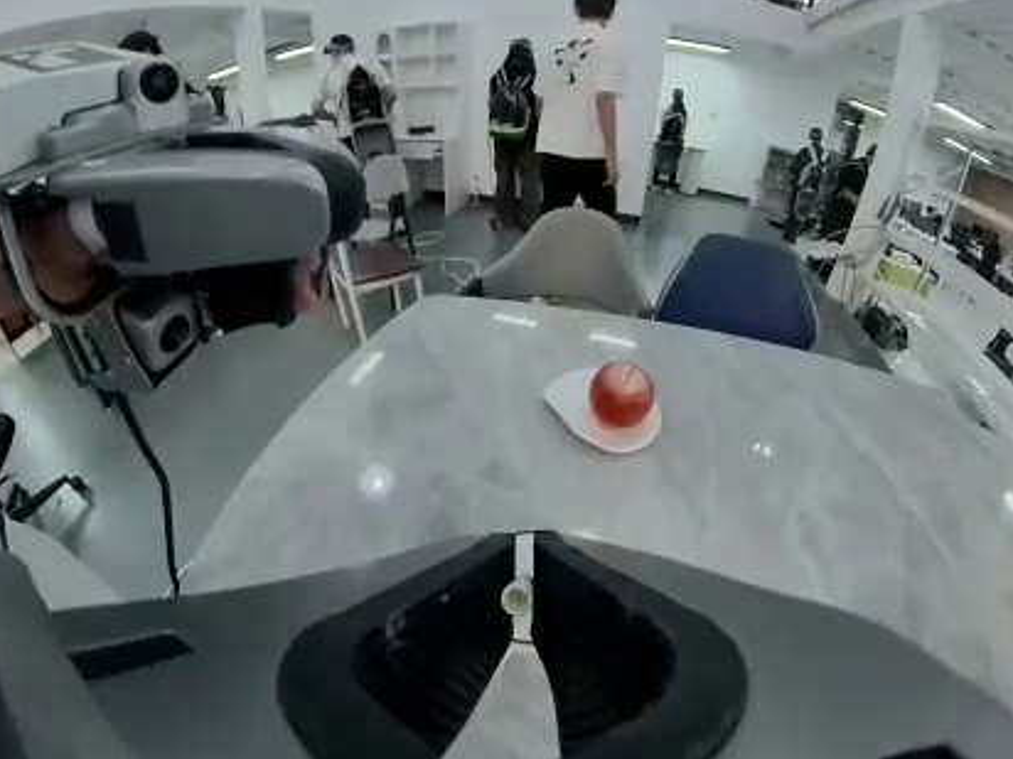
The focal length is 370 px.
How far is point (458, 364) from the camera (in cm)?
55.0
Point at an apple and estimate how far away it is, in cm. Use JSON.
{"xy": [618, 389], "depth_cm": 42.4}
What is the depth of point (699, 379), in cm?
54.5
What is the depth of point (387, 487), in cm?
37.7
